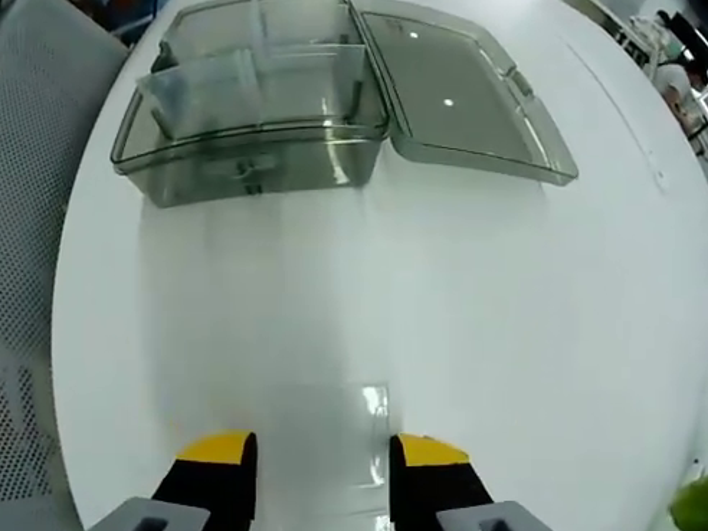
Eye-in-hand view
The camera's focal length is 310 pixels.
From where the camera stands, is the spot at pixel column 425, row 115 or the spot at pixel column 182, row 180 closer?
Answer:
The spot at pixel column 182, row 180.
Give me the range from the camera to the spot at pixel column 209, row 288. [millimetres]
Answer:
127 mm.
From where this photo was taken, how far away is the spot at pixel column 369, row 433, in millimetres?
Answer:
116 mm.
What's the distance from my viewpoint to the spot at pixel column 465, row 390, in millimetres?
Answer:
126 mm.
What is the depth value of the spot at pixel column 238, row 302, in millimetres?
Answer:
127 mm.
